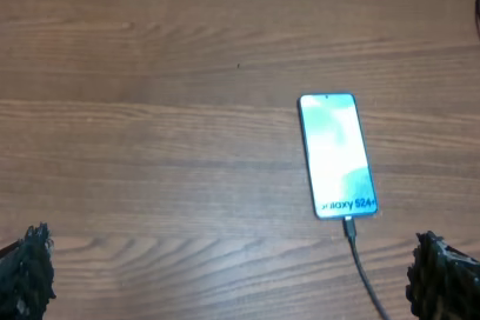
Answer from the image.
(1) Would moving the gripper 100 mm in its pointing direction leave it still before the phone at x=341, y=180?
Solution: yes
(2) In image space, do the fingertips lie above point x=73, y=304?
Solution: yes
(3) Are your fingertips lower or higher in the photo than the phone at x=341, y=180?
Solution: lower
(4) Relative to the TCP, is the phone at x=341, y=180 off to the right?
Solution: yes
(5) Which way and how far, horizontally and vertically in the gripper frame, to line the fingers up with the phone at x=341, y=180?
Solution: 126 mm right and 193 mm down
